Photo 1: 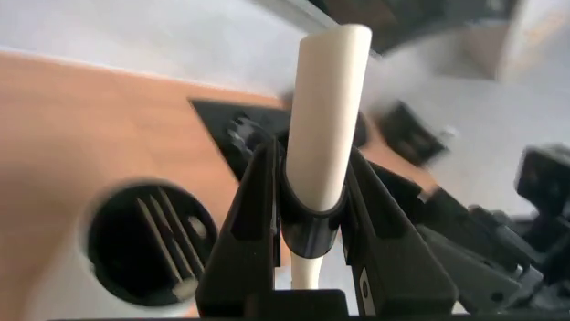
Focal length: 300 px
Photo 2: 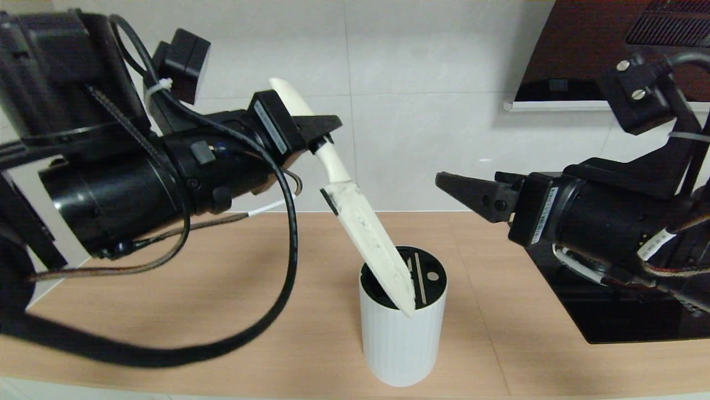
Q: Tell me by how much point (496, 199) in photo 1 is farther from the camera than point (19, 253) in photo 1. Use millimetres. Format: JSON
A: {"result_mm": 1417}
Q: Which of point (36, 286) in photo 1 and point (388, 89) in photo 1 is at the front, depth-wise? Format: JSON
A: {"result": "point (36, 286) in photo 1"}
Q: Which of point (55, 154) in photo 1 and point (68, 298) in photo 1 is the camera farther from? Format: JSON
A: {"result": "point (55, 154) in photo 1"}
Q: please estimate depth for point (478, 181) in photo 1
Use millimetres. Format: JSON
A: {"result_mm": 1845}
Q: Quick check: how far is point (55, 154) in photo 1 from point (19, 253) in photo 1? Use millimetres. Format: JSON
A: {"result_mm": 179}
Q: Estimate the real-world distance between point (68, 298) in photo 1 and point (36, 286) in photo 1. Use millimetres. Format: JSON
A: {"result_mm": 165}
